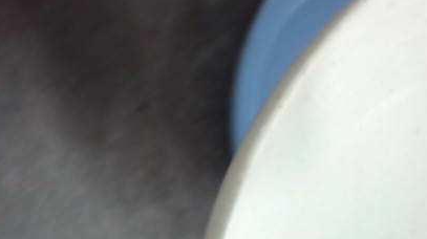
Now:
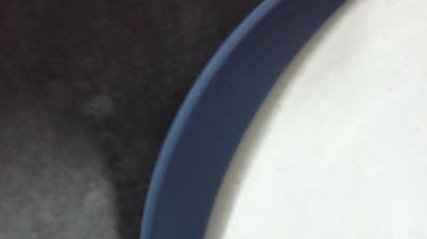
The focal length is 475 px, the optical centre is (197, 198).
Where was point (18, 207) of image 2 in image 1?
[162, 51]
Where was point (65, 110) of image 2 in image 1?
out of view
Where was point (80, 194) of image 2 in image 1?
[196, 53]
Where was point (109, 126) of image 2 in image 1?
[218, 13]
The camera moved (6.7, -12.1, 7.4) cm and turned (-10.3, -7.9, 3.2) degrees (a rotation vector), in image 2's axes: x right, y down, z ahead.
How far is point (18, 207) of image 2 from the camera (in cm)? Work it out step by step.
Match in image 1: (162, 51)
Lens distortion: small
With the camera's turn undone = (162, 51) rotated by (10.3, 7.9, -3.2) degrees = (216, -48)
Shift in y = -48 − 207 = -255 px
Pixels from centre = -48 − 198 = -246 px
Depth = (focal length × move down − pixels from centre × move ahead) ÷ shift = (475 × (-12.1) − (-246) × 7.4) ÷ (-255) = (-5747.5 − (-1820.4)) ÷ (-255) = -3927.1 ÷ (-255) = 15.4 cm
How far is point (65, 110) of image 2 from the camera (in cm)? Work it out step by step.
Match in image 1: out of view, so can't triangulate
Depth ≈ 14.9 cm
